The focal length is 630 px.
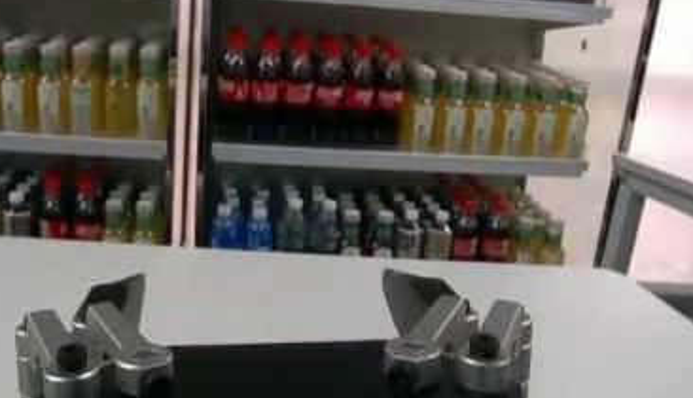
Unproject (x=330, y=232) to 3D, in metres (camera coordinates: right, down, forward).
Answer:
(-0.042, 0.076, 1.459)

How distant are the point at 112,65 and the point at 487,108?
84.6 centimetres

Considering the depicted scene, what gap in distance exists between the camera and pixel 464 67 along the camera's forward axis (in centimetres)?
152.1

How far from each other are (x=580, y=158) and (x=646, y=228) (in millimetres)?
978

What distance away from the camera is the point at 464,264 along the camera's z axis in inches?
24.98

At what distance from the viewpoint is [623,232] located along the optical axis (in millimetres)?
1387

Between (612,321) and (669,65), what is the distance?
1.899 metres

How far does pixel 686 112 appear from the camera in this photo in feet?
7.327

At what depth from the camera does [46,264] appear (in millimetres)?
521

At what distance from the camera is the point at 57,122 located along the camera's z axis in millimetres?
1319

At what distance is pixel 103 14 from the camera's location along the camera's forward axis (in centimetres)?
156.1

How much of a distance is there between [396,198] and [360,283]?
1.055m

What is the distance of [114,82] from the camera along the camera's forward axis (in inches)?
52.43

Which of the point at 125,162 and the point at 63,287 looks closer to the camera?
the point at 63,287

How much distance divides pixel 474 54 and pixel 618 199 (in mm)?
598

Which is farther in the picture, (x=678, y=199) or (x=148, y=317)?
(x=678, y=199)

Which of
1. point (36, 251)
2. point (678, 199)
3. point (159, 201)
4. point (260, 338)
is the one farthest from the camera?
point (159, 201)

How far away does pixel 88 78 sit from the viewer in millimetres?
1315

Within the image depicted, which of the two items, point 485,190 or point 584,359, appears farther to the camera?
point 485,190

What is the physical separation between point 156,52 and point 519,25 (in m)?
1.002

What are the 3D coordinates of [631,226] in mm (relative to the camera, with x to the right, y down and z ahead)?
(588, 57, 1378)

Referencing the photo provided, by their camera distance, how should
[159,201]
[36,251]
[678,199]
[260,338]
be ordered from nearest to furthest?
1. [260,338]
2. [36,251]
3. [678,199]
4. [159,201]

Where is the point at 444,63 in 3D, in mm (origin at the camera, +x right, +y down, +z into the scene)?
(232, -330, 1563)
